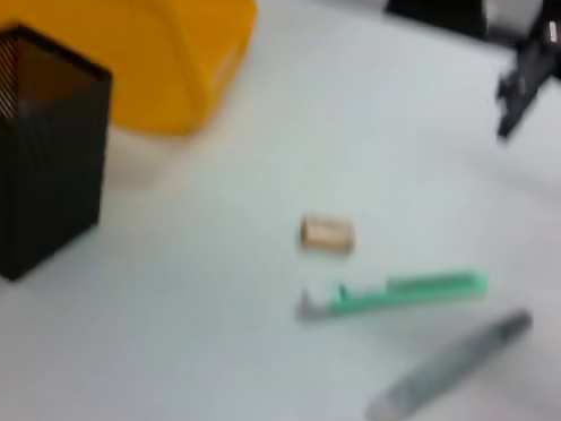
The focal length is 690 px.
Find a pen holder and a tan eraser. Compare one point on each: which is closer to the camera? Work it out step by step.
Pen holder: pixel (22, 130), depth: about 31.0 cm
Tan eraser: pixel (328, 234), depth: about 44.5 cm
Comparison: 31.0 < 44.5
Closer: pen holder
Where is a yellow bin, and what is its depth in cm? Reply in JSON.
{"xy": [167, 19], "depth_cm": 42.3}
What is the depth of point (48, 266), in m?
0.398
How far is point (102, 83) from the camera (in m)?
0.342
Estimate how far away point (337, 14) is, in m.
0.752
